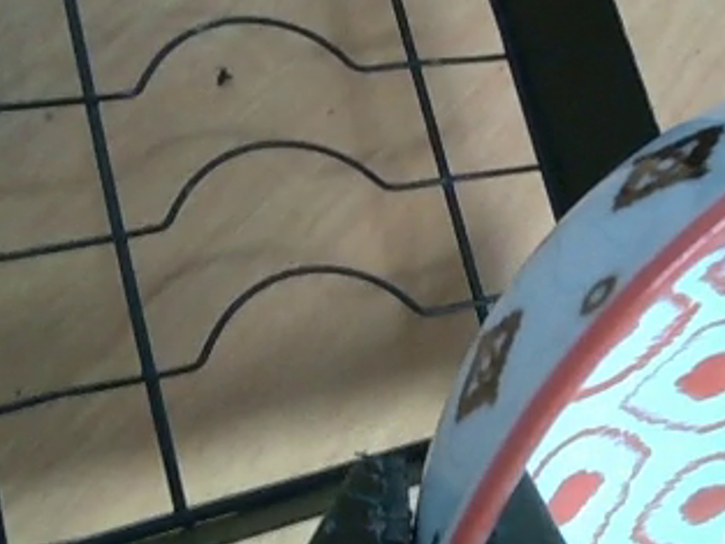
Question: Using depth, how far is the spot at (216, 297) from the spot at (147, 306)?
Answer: About 18 mm

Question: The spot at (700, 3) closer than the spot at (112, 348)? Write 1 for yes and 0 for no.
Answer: 0

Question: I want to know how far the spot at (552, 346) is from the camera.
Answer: About 74 mm

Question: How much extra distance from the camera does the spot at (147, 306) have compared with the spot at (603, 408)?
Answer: About 127 mm

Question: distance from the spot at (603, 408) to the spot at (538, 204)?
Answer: About 182 mm

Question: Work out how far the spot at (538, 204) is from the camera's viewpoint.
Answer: About 292 mm

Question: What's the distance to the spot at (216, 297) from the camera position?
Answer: About 250 mm

